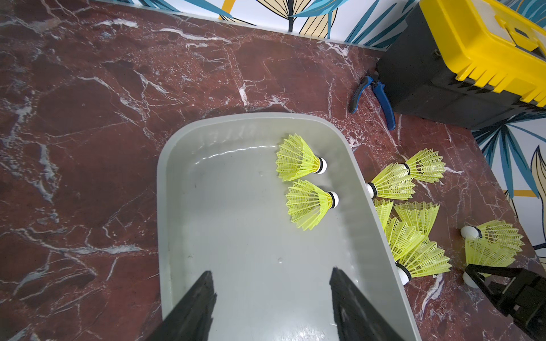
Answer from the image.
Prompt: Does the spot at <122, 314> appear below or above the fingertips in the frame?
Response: below

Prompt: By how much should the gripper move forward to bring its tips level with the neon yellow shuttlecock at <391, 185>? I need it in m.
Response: around 0.211 meters

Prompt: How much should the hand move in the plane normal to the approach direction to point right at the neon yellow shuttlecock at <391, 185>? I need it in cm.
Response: 19.9 centimeters to the right / 7.8 centimeters down

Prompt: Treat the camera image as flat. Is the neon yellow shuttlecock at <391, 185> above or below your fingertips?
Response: above

